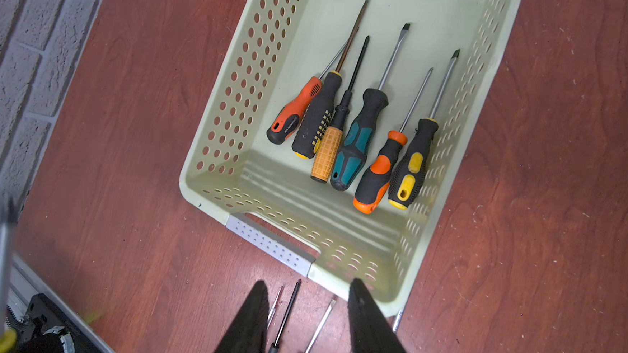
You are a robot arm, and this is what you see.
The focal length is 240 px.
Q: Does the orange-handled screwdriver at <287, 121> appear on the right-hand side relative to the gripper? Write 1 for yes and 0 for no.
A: 0
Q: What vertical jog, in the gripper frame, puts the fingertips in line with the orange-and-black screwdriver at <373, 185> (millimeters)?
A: Down: 34 millimeters
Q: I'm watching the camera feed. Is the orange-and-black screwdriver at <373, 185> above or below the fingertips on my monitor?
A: Above
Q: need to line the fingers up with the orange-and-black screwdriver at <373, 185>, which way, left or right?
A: Right
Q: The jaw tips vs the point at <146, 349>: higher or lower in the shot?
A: Higher
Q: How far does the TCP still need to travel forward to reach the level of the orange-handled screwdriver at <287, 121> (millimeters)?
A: About 192 millimeters
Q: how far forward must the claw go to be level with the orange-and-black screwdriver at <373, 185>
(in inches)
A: About 5.1 inches
